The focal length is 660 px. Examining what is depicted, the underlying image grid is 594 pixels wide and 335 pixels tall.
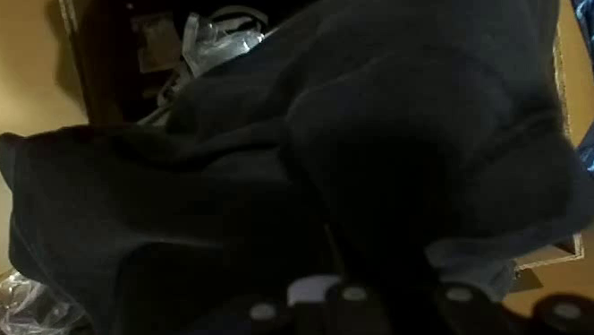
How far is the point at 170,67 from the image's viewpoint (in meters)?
0.751

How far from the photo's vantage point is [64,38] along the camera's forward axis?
2.480 ft

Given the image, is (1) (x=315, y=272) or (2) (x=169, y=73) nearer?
(1) (x=315, y=272)

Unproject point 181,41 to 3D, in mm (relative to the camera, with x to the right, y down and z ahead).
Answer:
(-131, -141, 744)

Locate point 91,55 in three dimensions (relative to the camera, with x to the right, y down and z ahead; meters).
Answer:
(-0.179, -0.097, 0.569)

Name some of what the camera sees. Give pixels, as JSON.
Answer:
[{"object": "black clothes", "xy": [411, 73]}]

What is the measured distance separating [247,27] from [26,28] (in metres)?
0.279

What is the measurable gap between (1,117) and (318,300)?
0.707 meters

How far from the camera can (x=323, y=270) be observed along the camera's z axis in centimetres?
15.4

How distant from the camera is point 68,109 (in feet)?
2.473

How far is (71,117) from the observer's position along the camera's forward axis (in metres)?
0.754

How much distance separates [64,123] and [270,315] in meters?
0.690

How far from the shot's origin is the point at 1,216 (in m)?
0.745

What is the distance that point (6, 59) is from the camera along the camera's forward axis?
2.434ft

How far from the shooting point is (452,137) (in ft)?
0.534

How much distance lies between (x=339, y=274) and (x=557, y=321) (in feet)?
0.154
